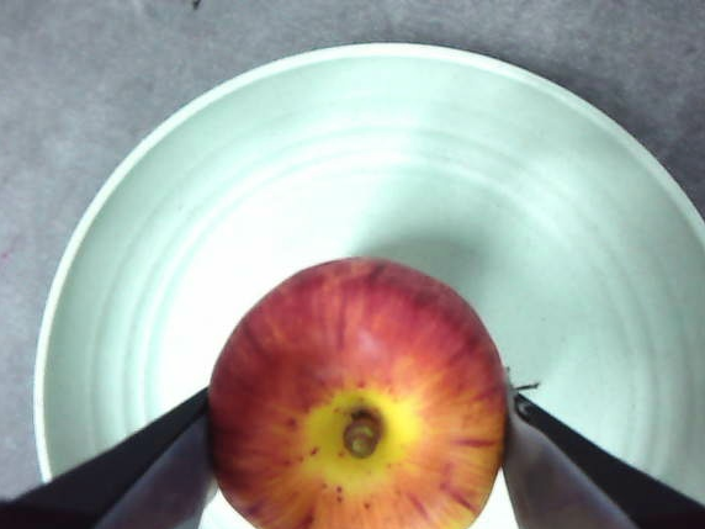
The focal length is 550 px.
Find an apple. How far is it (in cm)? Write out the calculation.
Location: (358, 382)
Endpoints: (210, 425), (504, 402)
Apparent size = √((504 - 210)² + (425 - 402)²) = 295 px
Real size ≈ 6.0 cm
Depth = focal length × real size / apparent size = 550 × 6.0 / 295 = 11.2 cm
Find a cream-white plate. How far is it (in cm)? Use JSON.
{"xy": [443, 160], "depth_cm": 17.6}
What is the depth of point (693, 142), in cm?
16.9
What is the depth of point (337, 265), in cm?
11.6
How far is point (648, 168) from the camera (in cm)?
14.8
